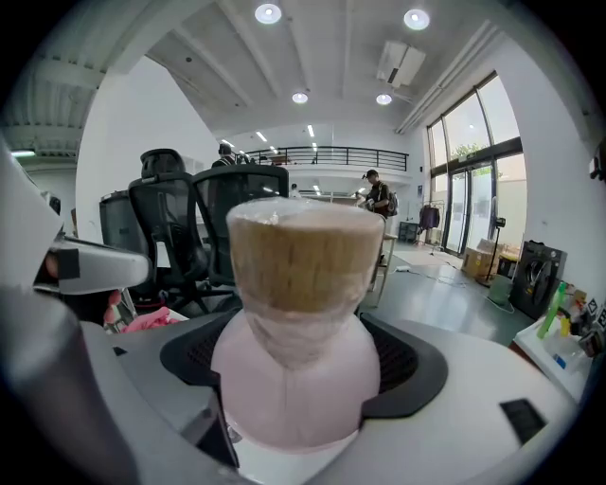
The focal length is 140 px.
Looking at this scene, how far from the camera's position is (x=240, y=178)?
1.662ft

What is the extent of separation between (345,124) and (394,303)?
5.51 metres

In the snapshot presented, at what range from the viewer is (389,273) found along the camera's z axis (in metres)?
1.84

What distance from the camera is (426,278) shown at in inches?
63.55

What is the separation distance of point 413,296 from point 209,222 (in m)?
1.91

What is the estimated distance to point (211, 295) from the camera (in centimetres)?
108.3

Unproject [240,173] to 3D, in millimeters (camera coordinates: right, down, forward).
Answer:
(-229, -262, 490)

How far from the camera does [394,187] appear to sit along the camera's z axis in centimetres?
464.8

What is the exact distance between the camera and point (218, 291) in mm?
1130

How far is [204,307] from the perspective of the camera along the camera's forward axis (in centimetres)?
88.7

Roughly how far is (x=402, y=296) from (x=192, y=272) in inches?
72.48

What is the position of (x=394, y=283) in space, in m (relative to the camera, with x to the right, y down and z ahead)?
(1.145, 0.504, 1.544)

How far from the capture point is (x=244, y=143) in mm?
4734

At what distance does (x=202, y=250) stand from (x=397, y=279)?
2.10 meters

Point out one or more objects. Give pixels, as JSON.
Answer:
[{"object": "bottle", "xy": [297, 283]}]

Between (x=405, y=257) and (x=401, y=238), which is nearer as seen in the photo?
(x=405, y=257)

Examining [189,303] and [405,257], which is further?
[405,257]

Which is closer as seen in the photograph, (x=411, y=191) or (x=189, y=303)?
(x=189, y=303)
